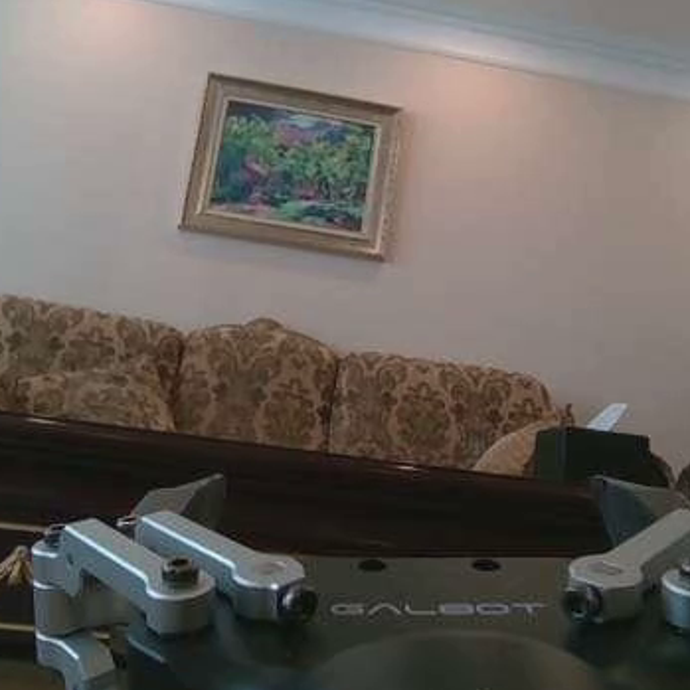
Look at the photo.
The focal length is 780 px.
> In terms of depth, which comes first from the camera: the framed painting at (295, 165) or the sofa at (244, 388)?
sofa
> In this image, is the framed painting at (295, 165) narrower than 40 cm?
no
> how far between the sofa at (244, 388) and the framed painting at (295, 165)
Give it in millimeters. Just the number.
1016
